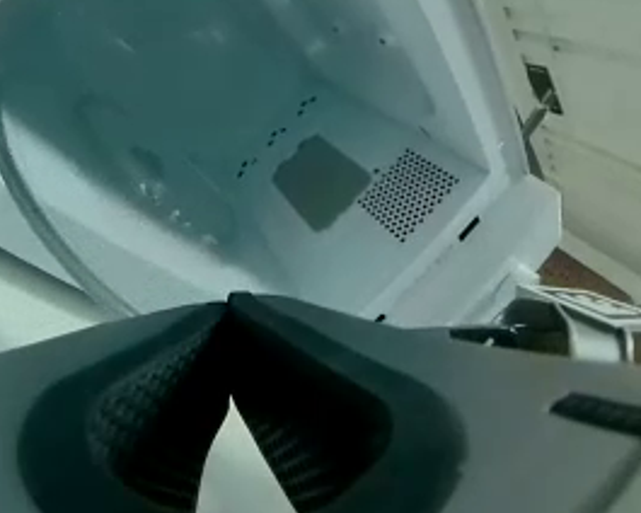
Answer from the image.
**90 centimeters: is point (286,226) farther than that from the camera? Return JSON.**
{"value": false}

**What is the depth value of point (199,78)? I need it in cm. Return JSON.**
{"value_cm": 34.1}

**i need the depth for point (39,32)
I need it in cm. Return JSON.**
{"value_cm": 20.9}

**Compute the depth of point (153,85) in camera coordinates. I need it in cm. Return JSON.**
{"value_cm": 31.9}

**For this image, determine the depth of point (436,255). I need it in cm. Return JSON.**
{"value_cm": 29.5}

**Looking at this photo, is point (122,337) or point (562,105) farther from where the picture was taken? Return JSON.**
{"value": "point (562,105)"}

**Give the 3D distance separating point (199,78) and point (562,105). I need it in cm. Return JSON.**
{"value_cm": 162.7}

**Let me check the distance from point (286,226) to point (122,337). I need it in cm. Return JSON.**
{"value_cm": 28.0}

